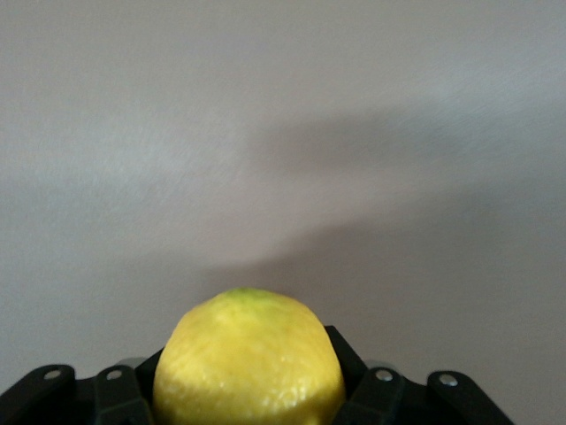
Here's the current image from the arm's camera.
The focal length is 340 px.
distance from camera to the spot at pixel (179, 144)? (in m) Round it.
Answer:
0.20 m, roughly.
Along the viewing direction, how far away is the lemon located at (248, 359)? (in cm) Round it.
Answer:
The camera is 10 cm from the lemon located at (248, 359).
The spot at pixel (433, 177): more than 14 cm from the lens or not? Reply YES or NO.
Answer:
YES.
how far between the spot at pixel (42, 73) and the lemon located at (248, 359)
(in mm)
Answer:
Somewhere around 196 mm.
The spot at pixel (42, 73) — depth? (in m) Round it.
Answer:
That's 0.19 m.
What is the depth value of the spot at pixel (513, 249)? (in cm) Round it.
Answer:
21 cm.
